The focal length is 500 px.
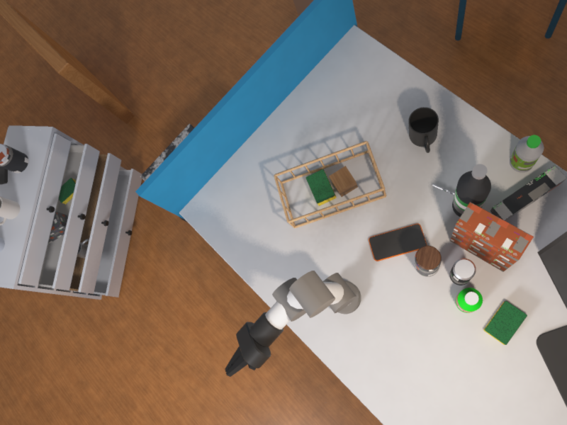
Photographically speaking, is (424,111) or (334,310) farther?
(424,111)

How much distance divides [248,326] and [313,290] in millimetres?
234

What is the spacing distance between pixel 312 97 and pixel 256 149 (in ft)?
0.773

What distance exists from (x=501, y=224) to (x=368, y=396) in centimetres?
56.0

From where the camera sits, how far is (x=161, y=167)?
137.4 cm

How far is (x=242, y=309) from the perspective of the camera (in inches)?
89.79

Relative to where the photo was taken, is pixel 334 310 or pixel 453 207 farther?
pixel 453 207

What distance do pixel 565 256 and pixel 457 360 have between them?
1.323 feet

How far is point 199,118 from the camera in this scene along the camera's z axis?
257.9 centimetres

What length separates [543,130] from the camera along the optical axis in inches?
84.08

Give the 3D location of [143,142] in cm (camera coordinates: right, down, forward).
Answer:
(-73.4, -36.6, 262.9)

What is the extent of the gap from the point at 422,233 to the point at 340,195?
0.826ft

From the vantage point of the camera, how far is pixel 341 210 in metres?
1.442

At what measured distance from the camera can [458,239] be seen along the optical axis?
127.5 centimetres

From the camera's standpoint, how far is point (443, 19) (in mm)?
2372

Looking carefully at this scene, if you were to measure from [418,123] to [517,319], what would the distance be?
594 mm

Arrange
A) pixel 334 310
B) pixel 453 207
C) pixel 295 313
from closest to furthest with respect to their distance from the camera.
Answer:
1. pixel 295 313
2. pixel 334 310
3. pixel 453 207

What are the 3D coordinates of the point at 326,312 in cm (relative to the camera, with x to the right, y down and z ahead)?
(11.9, 27.7, 139.3)

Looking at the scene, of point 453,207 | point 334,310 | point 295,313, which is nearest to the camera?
point 295,313

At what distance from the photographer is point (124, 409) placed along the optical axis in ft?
7.574

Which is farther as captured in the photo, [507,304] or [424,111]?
[424,111]

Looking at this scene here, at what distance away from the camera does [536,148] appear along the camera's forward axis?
4.032 ft

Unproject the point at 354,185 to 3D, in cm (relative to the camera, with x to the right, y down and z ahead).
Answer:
(20.4, -7.6, 143.2)
